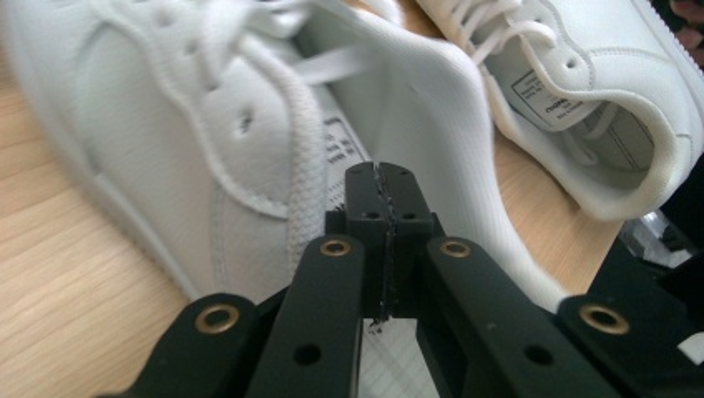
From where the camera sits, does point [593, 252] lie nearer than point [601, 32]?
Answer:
No.
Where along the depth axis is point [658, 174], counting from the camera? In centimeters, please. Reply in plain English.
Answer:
About 20.6 cm.
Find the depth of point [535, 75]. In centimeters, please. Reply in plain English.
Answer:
21.5 cm.
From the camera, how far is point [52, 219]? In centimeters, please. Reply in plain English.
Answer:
I'd say 13.1 cm.
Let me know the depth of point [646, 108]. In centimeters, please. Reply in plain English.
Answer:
Roughly 19.9 cm from the viewpoint.
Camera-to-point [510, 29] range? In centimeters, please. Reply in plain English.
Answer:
Approximately 20.8 cm.
